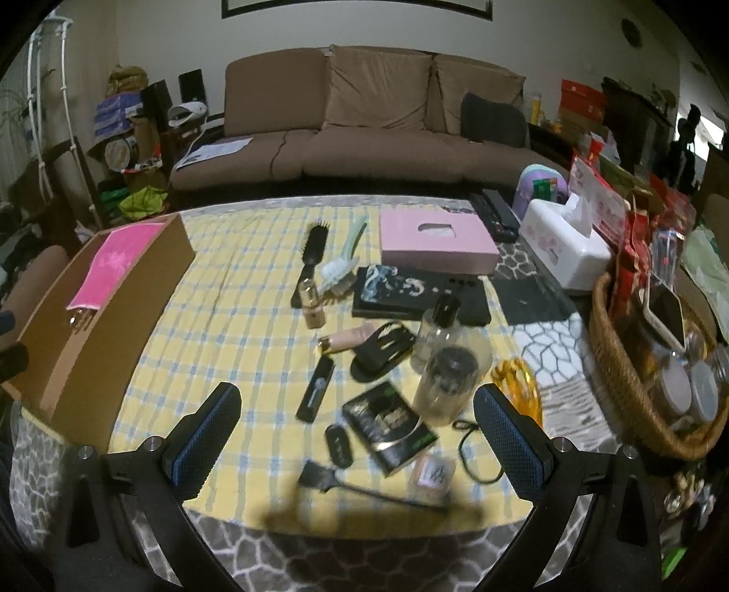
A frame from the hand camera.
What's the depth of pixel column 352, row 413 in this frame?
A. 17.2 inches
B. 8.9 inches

B

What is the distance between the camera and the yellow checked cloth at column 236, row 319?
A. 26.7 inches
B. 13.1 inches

B

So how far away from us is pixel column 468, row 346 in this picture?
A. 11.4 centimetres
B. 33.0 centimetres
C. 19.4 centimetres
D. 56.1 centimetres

C

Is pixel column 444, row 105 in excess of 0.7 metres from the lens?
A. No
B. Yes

B

